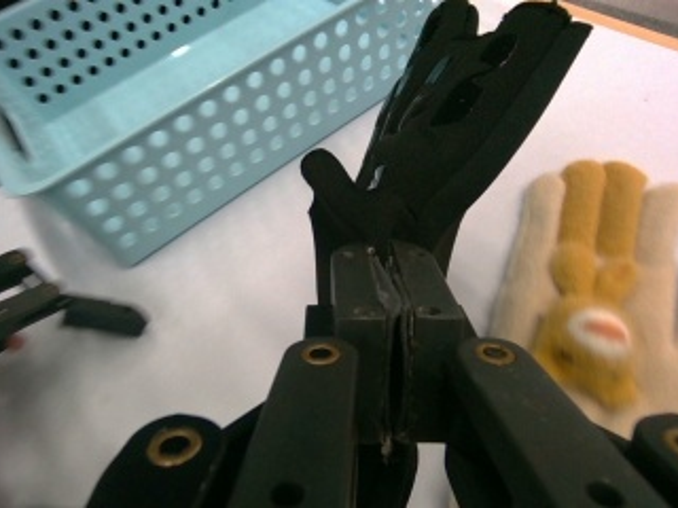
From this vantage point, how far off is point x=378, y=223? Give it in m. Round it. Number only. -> 0.11
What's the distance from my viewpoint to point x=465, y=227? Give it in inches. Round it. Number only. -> 10
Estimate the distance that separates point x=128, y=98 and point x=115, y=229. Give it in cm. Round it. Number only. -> 17
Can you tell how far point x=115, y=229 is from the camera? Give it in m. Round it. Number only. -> 0.25
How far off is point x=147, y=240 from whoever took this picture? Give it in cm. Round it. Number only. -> 27
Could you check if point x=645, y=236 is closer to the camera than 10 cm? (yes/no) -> No.
